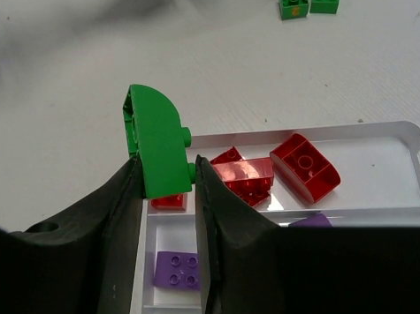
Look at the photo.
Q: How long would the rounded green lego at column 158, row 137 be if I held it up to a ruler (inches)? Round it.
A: 2 in.
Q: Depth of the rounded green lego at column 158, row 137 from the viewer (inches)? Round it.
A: 6 in.
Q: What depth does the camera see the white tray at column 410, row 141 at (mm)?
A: 339 mm.
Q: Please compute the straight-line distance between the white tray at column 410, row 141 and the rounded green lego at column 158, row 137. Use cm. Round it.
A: 31 cm.
